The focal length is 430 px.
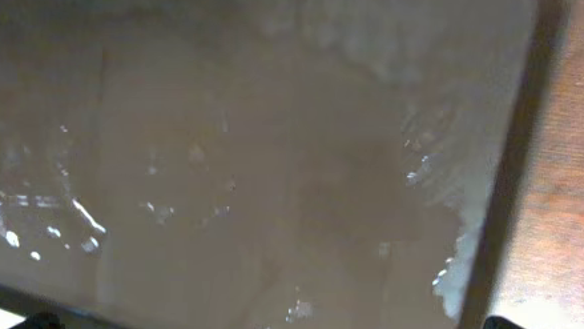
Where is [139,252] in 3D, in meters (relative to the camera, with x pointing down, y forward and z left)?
(0.061, 0.292, 0.106)

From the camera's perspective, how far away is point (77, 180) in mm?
297

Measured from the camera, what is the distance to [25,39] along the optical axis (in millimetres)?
300

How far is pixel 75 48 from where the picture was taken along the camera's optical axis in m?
0.294

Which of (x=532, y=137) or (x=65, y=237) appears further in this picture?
(x=65, y=237)

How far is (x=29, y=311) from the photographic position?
298 millimetres

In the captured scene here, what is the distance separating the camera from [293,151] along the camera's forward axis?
274 millimetres

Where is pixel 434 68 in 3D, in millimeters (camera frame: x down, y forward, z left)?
(-56, 260, -83)

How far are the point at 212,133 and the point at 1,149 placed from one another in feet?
0.536

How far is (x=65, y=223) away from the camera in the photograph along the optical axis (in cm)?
29.9

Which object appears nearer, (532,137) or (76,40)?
(532,137)

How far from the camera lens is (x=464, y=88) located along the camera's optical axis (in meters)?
0.258

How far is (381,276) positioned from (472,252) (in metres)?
0.055

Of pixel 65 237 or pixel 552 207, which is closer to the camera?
pixel 552 207

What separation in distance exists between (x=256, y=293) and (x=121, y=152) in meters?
0.132

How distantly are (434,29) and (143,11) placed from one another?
0.186 metres

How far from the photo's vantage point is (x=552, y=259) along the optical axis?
0.832 ft

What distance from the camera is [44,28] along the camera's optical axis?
11.70 inches

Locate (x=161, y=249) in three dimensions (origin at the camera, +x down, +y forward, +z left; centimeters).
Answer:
(5.8, 28.9, 8.9)

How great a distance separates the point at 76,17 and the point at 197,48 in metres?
0.092

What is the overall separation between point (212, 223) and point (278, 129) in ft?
0.248
